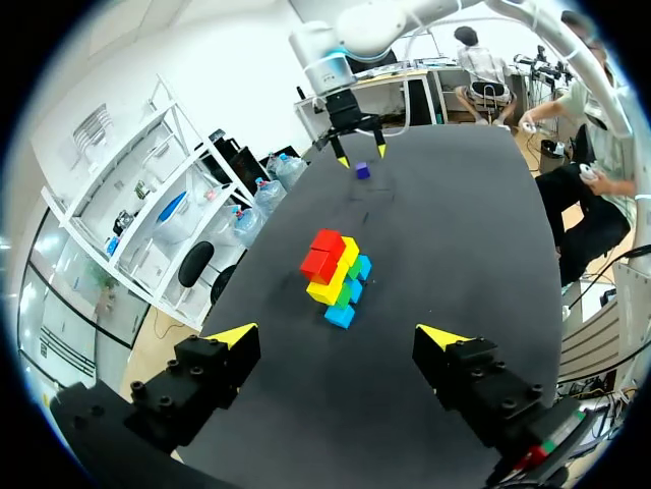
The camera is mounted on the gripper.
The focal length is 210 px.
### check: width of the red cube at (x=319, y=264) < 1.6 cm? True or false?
False

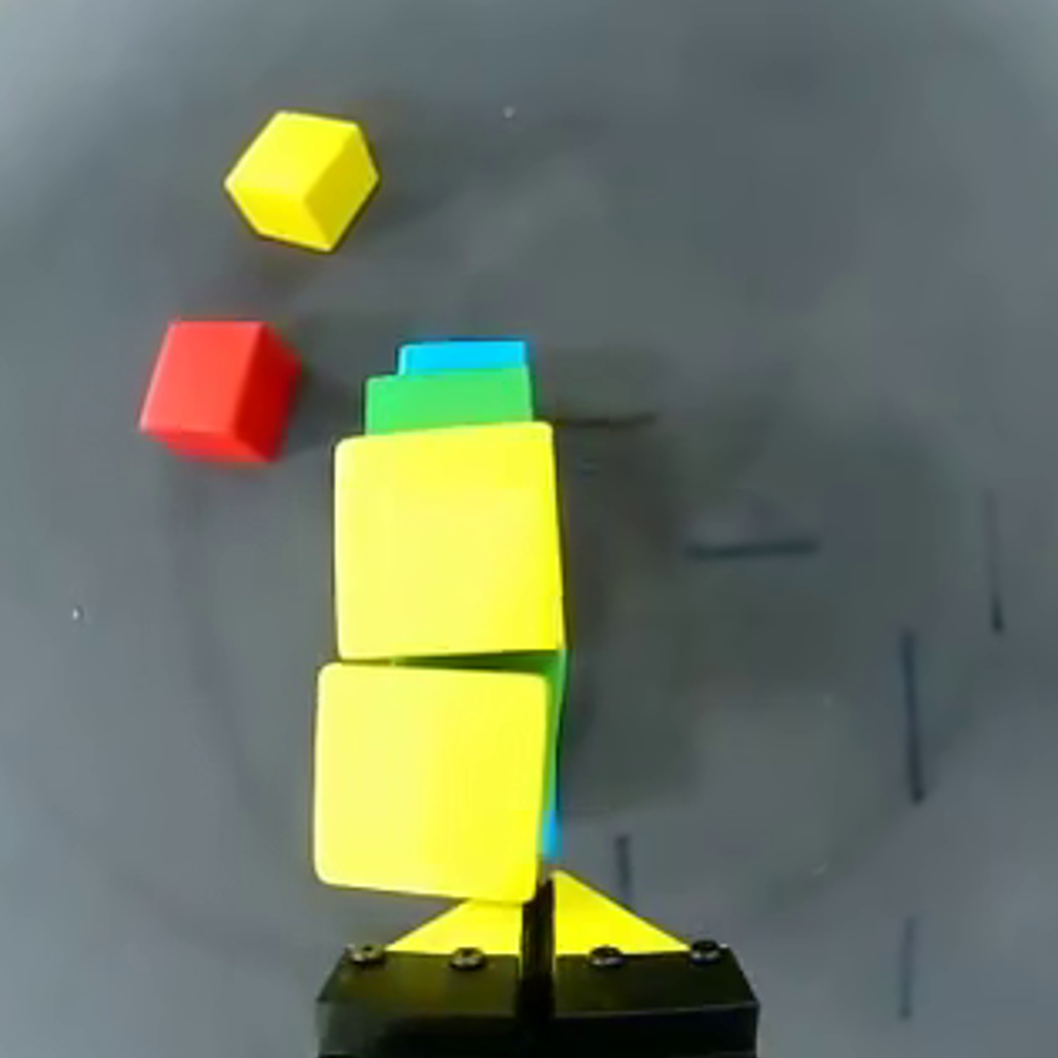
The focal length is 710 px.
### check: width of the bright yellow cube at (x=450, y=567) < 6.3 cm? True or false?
True

